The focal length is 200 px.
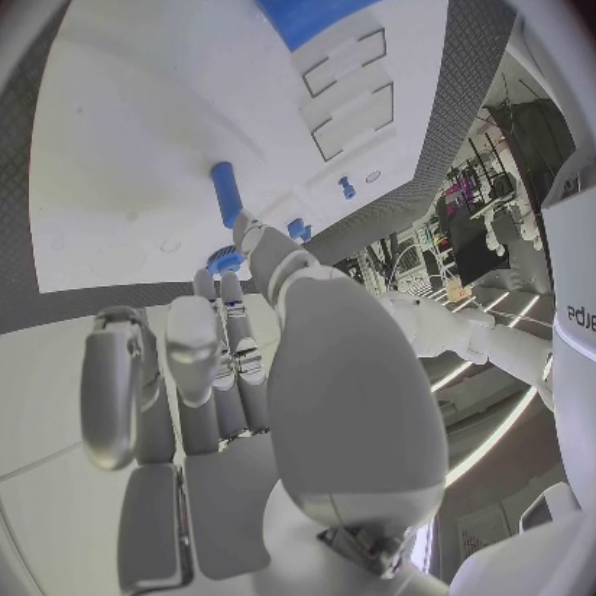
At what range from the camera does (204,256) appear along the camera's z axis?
0.855 ft

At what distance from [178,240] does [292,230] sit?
5.99 inches

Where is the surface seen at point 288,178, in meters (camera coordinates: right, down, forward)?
(-0.009, -0.100, 0.190)

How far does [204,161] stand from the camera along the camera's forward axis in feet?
0.407

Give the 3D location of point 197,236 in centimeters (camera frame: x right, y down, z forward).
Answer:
(-11.8, -6.0, 20.8)

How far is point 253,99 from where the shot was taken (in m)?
0.100

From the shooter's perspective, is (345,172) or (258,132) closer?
(258,132)

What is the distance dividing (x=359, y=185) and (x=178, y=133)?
0.754 ft

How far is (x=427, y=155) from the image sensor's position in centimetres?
23.9

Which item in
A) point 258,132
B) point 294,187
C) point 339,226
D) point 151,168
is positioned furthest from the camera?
point 339,226

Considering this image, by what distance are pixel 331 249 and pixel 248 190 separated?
376mm

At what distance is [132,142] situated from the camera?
0.254 feet

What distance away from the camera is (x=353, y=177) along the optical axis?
0.738 feet

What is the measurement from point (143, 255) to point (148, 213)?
0.225 ft

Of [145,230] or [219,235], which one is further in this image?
[219,235]

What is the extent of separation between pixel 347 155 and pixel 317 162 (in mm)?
34

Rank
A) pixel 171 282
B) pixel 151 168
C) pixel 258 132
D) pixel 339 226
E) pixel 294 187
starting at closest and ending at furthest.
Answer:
pixel 151 168 → pixel 258 132 → pixel 294 187 → pixel 171 282 → pixel 339 226

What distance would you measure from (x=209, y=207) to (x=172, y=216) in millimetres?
36

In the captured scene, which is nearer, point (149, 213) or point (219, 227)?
point (149, 213)

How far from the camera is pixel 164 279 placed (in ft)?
0.838

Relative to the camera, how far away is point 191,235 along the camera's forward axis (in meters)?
0.200

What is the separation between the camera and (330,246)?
500 millimetres

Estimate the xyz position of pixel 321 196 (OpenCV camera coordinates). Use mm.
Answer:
(32, -108, 244)
